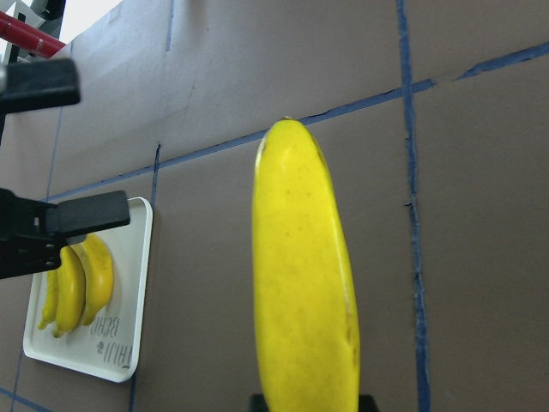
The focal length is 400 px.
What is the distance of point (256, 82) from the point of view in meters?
0.51

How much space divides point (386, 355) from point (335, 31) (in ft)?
1.13

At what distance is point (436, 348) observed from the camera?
31.6cm

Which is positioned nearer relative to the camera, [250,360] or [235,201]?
[250,360]

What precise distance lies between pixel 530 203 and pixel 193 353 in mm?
392

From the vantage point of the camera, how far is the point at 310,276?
13.4 centimetres

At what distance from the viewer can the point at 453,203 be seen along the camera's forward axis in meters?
0.33

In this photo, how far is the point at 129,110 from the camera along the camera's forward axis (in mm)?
713

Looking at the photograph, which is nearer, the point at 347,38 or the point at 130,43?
the point at 347,38

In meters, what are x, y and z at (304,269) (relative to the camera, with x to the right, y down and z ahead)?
(0.010, 0.022, 0.135)

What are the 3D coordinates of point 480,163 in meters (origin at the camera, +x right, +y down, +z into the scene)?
(0.167, -0.034, 0.323)

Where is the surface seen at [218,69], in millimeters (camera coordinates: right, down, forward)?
(-83, -196, 572)

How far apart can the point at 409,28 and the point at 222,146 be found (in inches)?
10.42

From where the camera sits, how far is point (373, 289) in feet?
1.18

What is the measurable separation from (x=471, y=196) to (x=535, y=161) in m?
0.05

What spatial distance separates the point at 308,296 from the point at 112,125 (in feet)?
2.33

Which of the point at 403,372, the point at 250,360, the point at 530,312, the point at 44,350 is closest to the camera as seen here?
the point at 530,312

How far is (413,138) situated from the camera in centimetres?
36.4

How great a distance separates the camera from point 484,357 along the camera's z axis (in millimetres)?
294

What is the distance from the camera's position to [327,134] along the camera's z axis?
1.398 feet

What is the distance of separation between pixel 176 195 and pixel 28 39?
82.1cm

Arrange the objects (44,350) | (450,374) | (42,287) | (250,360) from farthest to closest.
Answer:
(42,287), (44,350), (250,360), (450,374)

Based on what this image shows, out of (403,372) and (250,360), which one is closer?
(403,372)
